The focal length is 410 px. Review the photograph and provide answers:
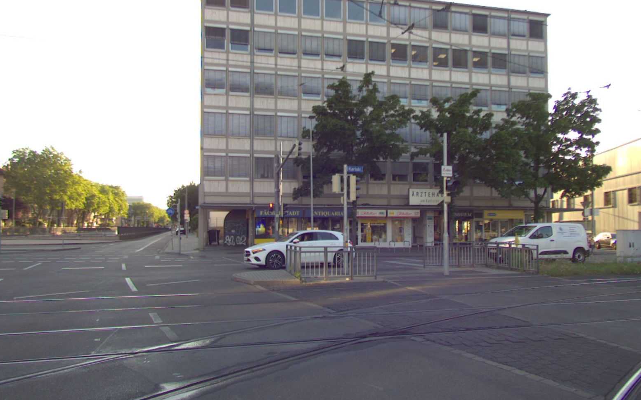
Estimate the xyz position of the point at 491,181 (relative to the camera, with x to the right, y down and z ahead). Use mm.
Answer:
(11654, -1219, 28841)

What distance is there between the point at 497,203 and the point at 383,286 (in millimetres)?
27240

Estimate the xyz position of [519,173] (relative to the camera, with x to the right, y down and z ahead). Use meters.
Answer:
(13.69, -1.77, 29.13)

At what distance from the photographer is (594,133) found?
92.1 ft

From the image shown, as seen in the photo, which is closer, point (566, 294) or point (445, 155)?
point (566, 294)

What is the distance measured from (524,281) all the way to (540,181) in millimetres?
20333

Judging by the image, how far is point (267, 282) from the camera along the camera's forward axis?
10.7 m

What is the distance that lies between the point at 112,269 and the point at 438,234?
1010 inches

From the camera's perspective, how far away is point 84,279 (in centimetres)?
1181

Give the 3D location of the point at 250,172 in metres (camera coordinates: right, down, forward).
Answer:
(-5.18, -1.97, 30.12)

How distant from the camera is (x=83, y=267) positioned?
15791 mm

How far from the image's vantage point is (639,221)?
48494 mm

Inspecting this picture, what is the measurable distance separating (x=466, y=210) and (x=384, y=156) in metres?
7.91

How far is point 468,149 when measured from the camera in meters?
26.3

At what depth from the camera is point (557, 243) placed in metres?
18.4

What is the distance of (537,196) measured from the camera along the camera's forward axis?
30499 mm

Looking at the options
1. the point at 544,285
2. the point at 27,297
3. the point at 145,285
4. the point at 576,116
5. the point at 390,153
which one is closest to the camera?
the point at 27,297

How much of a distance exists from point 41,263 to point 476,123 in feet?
83.0

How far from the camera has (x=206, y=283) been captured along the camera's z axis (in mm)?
11068

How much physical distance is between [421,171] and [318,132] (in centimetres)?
1009

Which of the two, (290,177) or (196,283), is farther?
(290,177)

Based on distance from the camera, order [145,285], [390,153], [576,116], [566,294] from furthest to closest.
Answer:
[576,116], [390,153], [145,285], [566,294]

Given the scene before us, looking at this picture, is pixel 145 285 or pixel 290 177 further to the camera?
pixel 290 177
